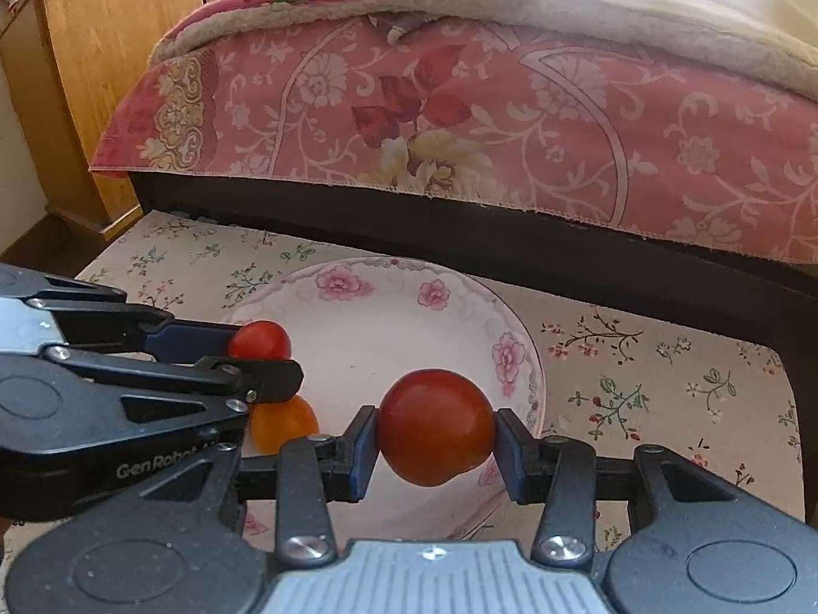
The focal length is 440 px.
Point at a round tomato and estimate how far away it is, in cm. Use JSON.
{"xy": [434, 418], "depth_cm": 12.5}
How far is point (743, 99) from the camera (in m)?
0.17
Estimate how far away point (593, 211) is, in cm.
23.4
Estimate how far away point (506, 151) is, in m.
0.24
